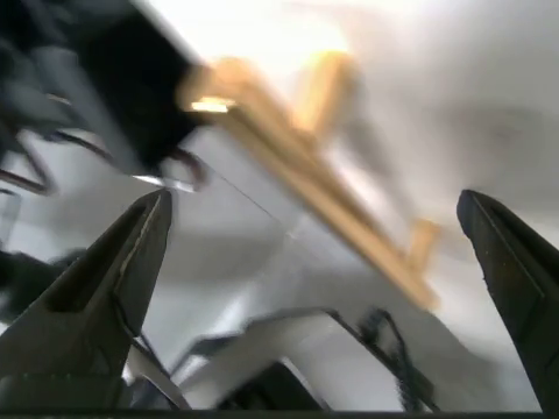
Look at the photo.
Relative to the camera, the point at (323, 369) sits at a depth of 67.2 centimeters.
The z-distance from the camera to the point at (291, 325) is 70.5 centimeters.
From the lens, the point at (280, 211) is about 88.2 centimeters away.
